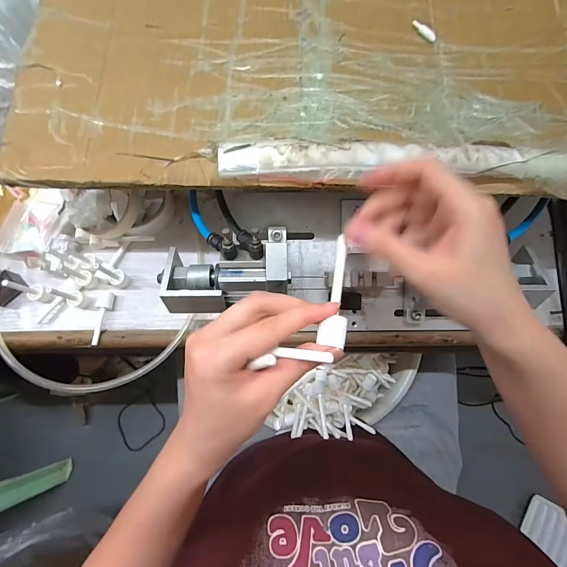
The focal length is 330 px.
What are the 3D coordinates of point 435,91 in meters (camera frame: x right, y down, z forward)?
(0.146, -0.186, 0.314)

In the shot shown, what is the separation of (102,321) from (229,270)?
0.189m

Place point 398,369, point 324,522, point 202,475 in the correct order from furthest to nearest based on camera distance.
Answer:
1. point 398,369
2. point 324,522
3. point 202,475

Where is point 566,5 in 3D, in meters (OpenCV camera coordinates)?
(0.289, -0.285, 0.332)

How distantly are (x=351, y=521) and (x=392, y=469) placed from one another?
160 mm

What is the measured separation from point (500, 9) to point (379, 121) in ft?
0.626

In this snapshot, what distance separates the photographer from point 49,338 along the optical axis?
39.0 cm

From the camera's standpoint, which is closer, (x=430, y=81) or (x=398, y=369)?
(x=430, y=81)

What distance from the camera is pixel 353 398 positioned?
49.2 cm

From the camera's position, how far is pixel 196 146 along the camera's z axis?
0.989 ft

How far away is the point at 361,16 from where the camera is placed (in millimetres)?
335

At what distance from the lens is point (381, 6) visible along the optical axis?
1.112 feet

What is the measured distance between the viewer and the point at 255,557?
20.9cm

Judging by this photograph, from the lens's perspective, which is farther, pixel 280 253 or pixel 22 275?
pixel 22 275

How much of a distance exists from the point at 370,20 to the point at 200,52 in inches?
6.96

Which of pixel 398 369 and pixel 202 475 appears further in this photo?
pixel 398 369

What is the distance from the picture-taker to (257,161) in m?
0.282

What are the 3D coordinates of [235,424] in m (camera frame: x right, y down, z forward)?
(-0.029, 0.085, 0.195)

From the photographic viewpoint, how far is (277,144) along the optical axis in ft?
0.932

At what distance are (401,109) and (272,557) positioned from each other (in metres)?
0.373

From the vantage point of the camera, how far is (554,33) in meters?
0.327

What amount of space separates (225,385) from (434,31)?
39.5 cm

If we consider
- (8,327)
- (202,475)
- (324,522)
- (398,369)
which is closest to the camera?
(202,475)
